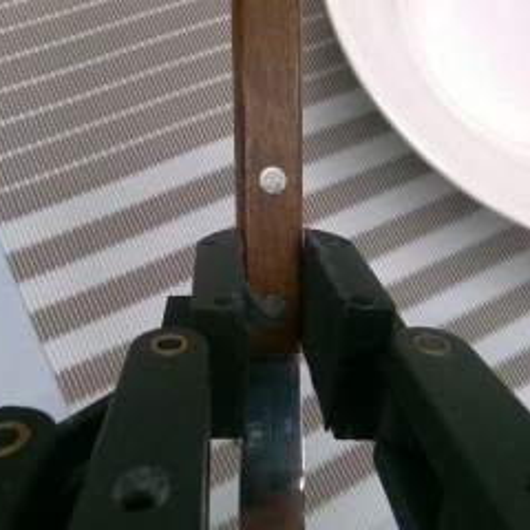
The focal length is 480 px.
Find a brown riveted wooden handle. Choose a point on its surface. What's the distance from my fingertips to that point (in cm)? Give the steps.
Where the fingertips would meet: pixel (266, 273), depth ≈ 11.2 cm
Brown riveted wooden handle: pixel (279, 102), depth ≈ 9.7 cm
Ahead = object depth - fingertip depth = 9.7 - 11.2 = -1.5 cm
Right of the fingertips ≈ 0.2 cm
Down from the fingertips ≈ -3.5 cm
Total distance = sqrt(ahead^2 + right^2 + down^2) = sqrt((-1.5)^2 + 0.2^2 + (-3.5)^2) = 3.8 cm
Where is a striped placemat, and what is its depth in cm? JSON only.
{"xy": [87, 82], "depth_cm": 18.8}
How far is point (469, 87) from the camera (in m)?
0.203
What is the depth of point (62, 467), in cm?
6.3
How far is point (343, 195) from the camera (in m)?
0.190
